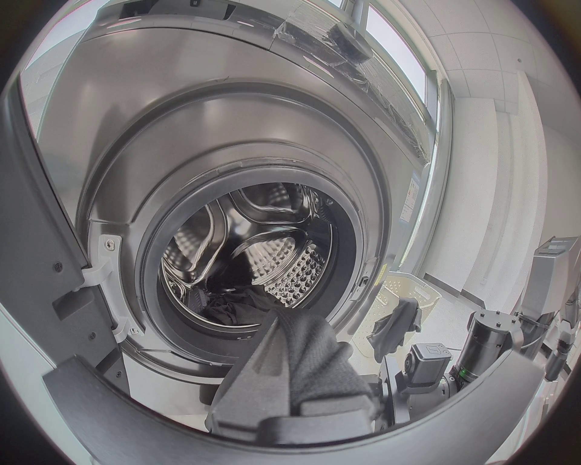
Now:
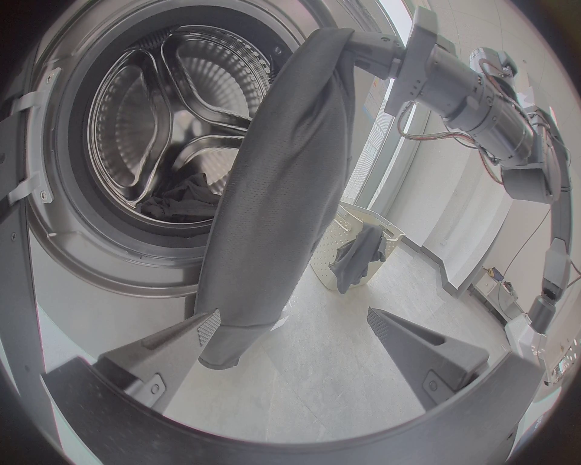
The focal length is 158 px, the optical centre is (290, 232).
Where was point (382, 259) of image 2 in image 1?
[418, 329]
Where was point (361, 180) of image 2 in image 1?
hidden
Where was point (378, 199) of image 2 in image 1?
[413, 249]
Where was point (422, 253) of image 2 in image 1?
[463, 297]
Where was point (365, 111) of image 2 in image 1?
[401, 221]
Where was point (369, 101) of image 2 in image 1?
[403, 211]
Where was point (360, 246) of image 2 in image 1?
[397, 320]
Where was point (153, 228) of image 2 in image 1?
[223, 334]
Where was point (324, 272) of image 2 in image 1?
[362, 343]
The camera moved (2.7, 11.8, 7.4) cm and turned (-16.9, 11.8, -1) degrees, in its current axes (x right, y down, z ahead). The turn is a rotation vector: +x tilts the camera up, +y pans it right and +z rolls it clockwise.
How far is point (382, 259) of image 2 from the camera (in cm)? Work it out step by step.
Match in image 1: (418, 329)
Lens distortion: too large to triangulate
Depth by eye ≈ 50.4 cm
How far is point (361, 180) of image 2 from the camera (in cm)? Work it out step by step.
Match in image 1: hidden, so can't triangulate
Depth by eye ≈ 164.2 cm
